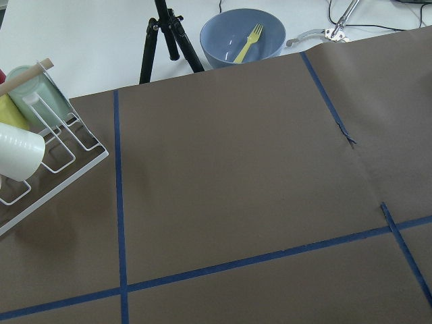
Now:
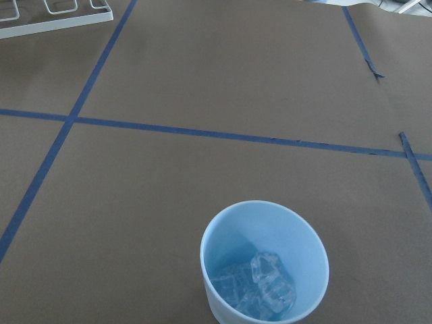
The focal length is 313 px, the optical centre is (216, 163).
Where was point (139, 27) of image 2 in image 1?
[134, 157]
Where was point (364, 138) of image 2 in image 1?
[355, 222]
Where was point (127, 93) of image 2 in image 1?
[155, 242]
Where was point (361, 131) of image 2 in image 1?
[350, 215]
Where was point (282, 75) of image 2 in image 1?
[272, 172]
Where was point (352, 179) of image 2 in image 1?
[354, 270]
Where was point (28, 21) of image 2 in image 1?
[38, 190]
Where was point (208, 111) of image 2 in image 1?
[225, 239]
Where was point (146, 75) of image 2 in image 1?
[162, 216]
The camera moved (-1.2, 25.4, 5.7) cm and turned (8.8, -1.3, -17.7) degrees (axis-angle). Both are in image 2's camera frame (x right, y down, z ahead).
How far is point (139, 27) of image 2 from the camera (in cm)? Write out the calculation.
Same point in image 1: (134, 157)
Lens distortion: small
With the camera's turn undone = (134, 157) rotated by (-8.8, 1.3, 17.7) degrees = (140, 181)
Disparity in y = 181 - 27 = 154 px
Pixels from centre = 181 - 163 = 18 px
Depth = (focal length * move down - pixels from centre * move ahead) / disparity = (313 * 25.4 - 18 * 5.7) / 154 = (7950.2 - 102.6) / 154 = 7847.6 / 154 = 51.0 cm
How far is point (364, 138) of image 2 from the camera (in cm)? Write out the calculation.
Same point in image 1: (355, 222)
Lens distortion: small
With the camera's turn undone = (355, 222) rotated by (-8.8, 1.3, 17.7) degrees = (337, 318)
Disparity in y = 318 - 138 = 180 px
Pixels from centre = 318 - 163 = 155 px
Depth = (focal length * move down - pixels from centre * move ahead) / disparity = (313 * 25.4 - 155 * 5.7) / 180 = (7950.2 - 883.5) / 180 = 7066.7 / 180 = 39.3 cm
